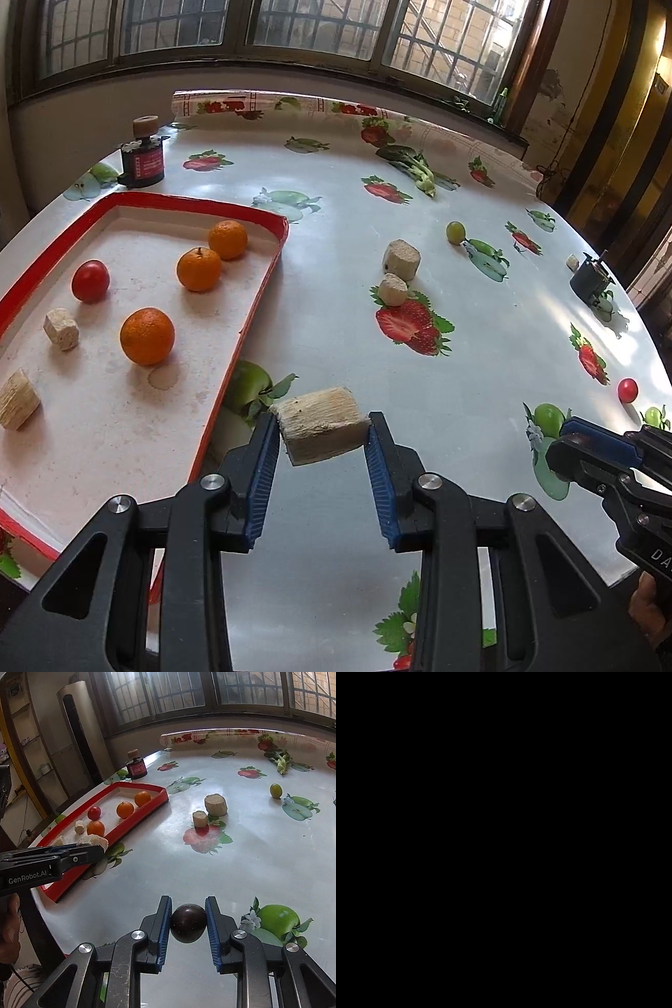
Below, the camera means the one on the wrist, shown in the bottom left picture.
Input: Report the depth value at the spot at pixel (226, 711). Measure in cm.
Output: About 111.3 cm.
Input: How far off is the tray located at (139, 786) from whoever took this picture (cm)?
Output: About 41.0 cm.
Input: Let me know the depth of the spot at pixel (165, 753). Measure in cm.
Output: About 69.0 cm.
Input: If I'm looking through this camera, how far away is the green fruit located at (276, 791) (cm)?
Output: About 28.1 cm.
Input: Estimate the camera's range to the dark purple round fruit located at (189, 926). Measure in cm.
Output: About 10.3 cm.
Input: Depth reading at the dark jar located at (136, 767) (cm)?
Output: About 51.0 cm.
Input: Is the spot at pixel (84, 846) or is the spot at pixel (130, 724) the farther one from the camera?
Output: The spot at pixel (130, 724).
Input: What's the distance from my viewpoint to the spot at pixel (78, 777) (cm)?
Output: About 197.2 cm.
